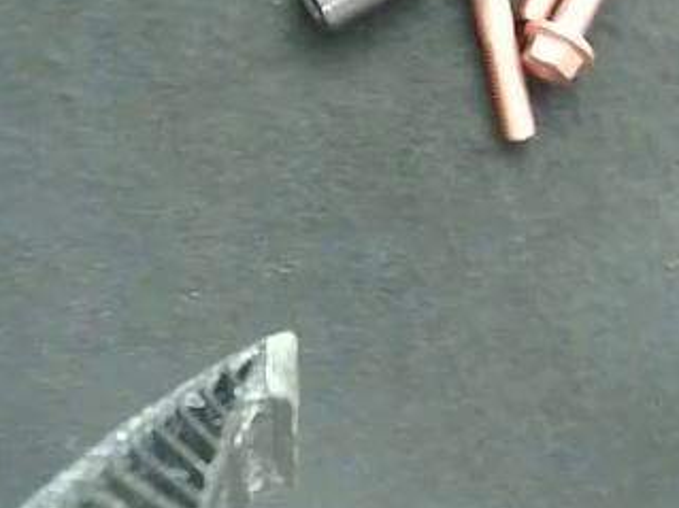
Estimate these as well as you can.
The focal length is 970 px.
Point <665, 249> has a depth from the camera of 0.276 m.
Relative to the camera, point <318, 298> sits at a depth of 0.265 m.
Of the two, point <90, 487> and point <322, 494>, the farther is point <322, 494>.
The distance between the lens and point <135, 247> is 0.257 m.
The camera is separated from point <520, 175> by 0.270 m.
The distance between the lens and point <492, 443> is 0.273 m.
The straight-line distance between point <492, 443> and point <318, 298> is 0.065 m.
